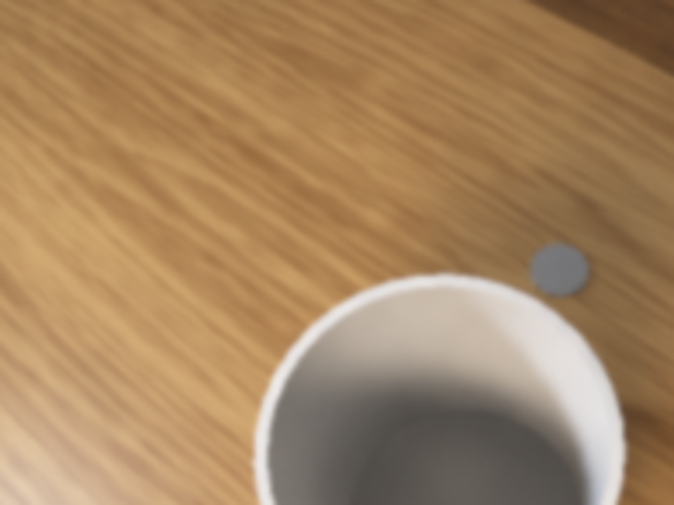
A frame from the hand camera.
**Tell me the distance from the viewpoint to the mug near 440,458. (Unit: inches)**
It's 11.9 inches away.

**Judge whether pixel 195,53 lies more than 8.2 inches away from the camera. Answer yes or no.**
Yes

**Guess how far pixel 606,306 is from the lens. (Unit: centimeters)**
Approximately 32.2 centimeters.

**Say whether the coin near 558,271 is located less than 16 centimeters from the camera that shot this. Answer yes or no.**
No

